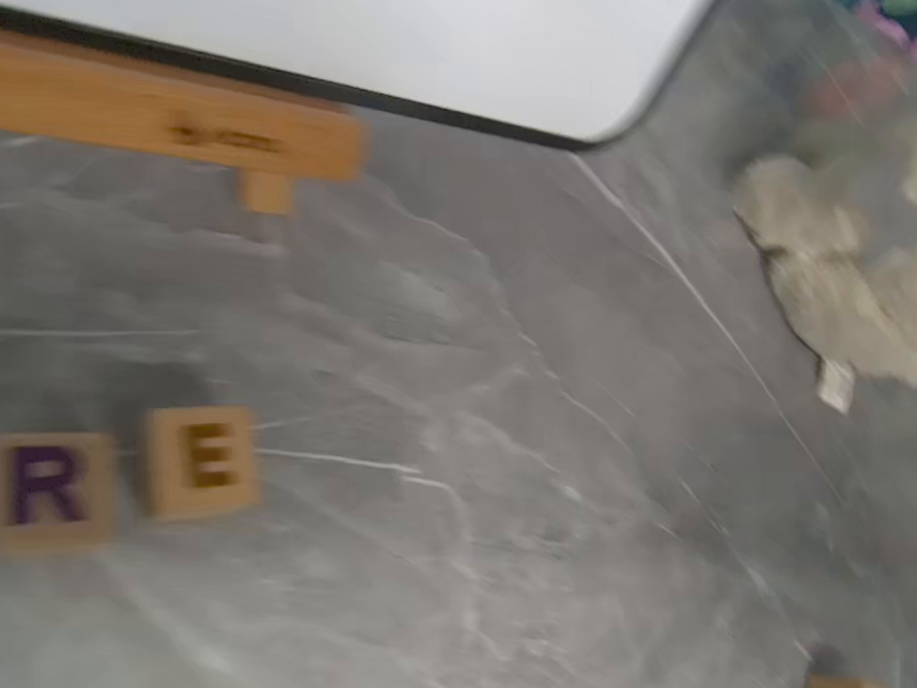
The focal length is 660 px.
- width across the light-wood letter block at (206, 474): 3.0 cm.
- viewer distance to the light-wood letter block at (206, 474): 19.9 cm.
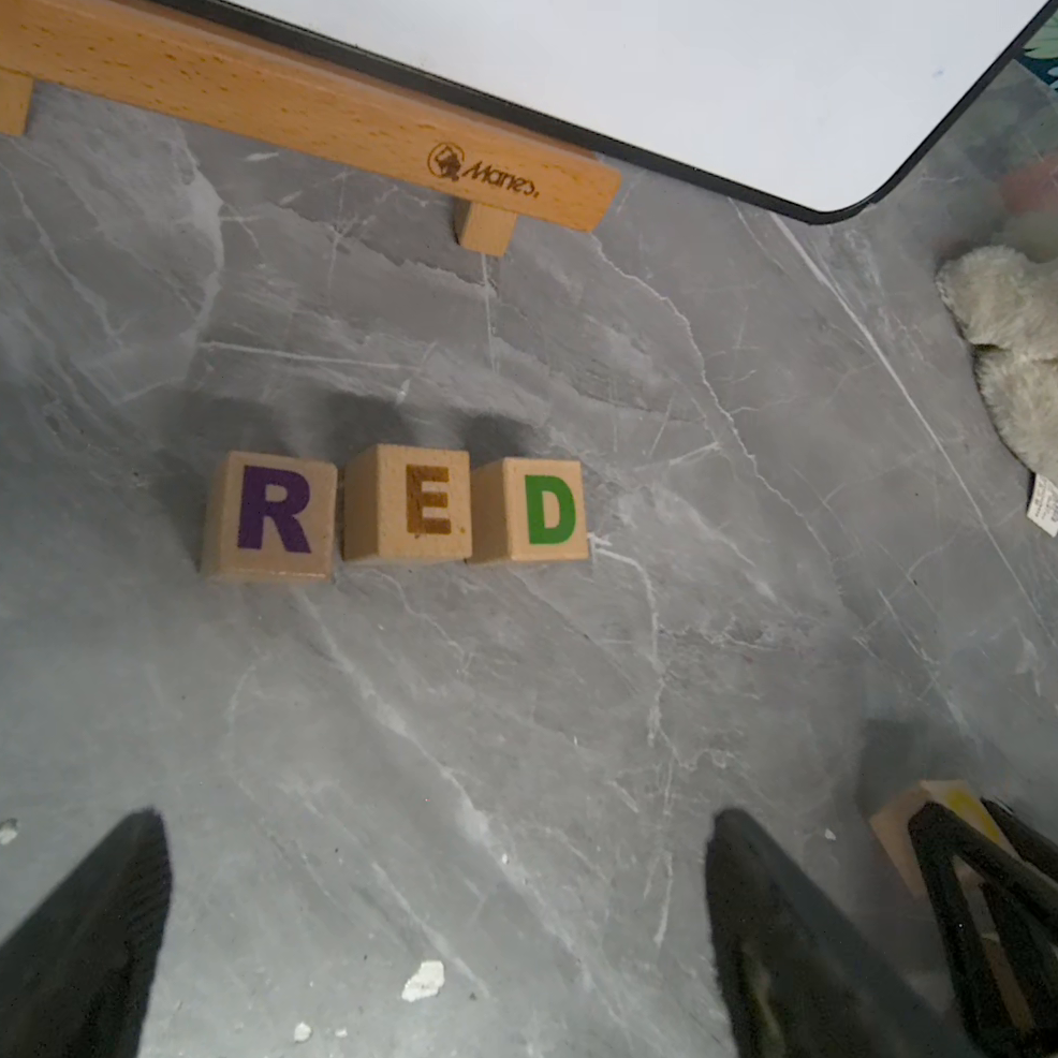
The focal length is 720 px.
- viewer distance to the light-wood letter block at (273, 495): 18.5 cm.
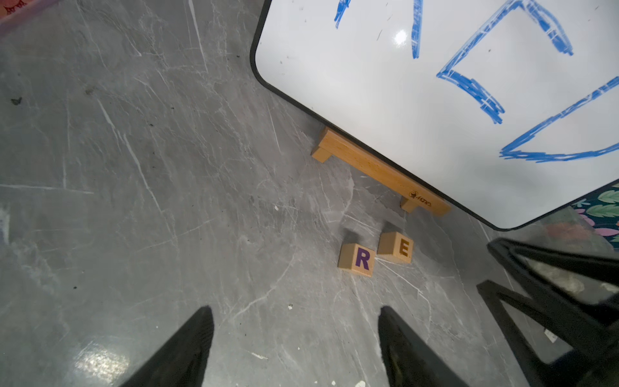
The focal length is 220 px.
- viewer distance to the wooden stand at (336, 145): 24.1 cm.
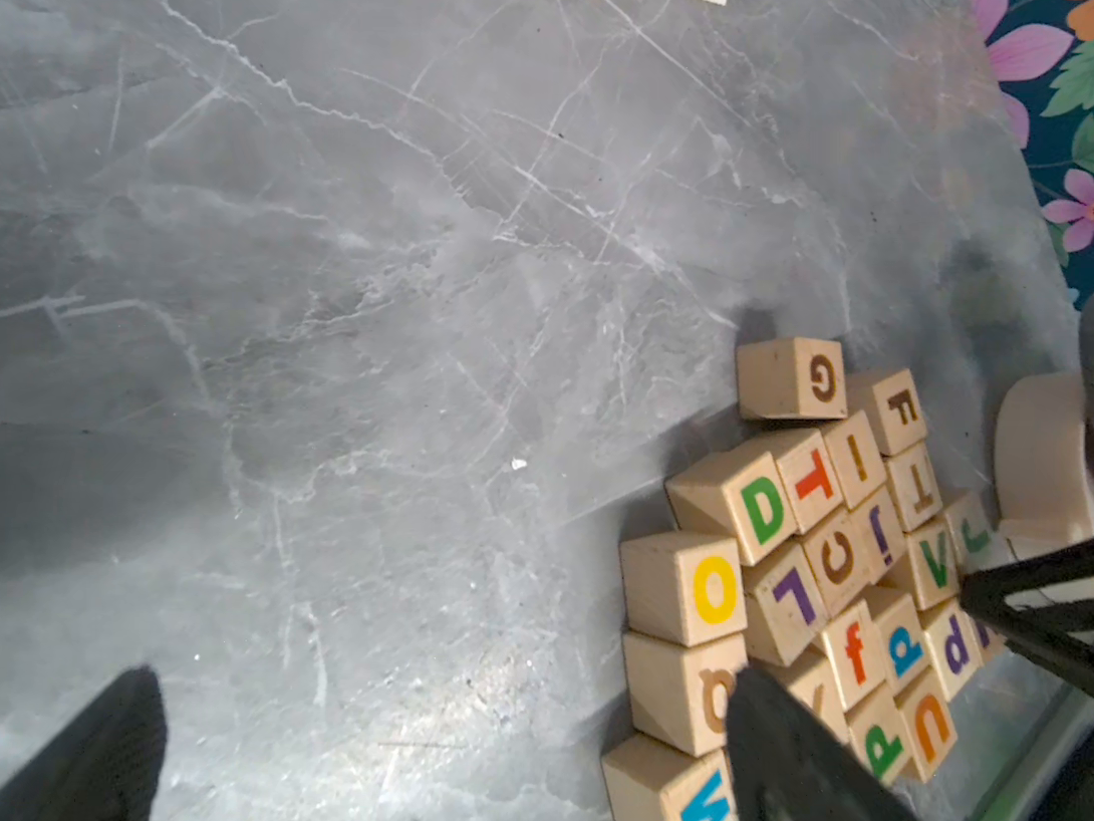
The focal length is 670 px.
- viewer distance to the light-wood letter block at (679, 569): 22.2 cm.
